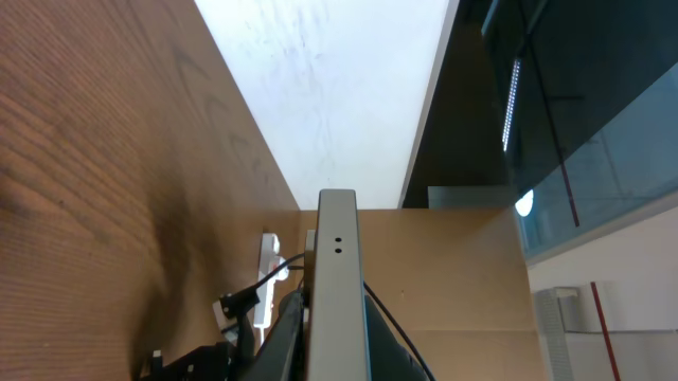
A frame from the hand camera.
Distance of the point at [610, 166] from the lens in metres?
=> approximately 2.7 meters
depth from camera for the point at [166, 17]
In metres, please.
=> approximately 0.4 meters
Give me the range from the camera to the point at [599, 249]. In metres, please.
=> approximately 1.9 meters
For this image, determine the depth of the point at [607, 160]. In metres, please.
=> approximately 2.7 meters
Is the camera more than 1.6 meters away from the point at [336, 145]? Reply YES or NO.
=> NO
Which is the more distant of the point at [572, 307] and the point at [471, 224]?
=> the point at [572, 307]
If I drew a straight line from the point at [599, 249] to the point at [572, 307], how long would it be in metres?
=> approximately 1.3 meters
